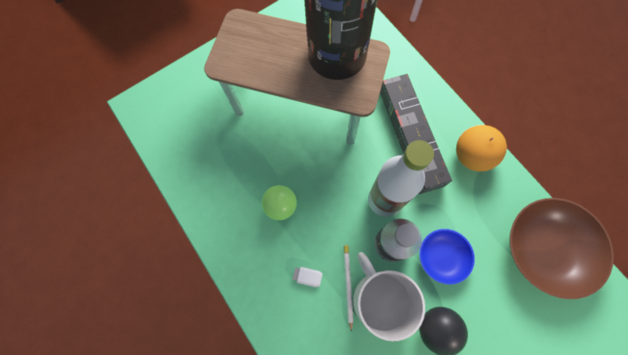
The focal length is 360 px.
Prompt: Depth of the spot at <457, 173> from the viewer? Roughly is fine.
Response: around 62 centimetres

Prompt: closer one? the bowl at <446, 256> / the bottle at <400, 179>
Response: the bottle

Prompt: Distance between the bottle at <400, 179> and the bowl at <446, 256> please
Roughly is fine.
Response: around 21 centimetres

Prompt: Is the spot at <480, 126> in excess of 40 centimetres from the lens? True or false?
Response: true

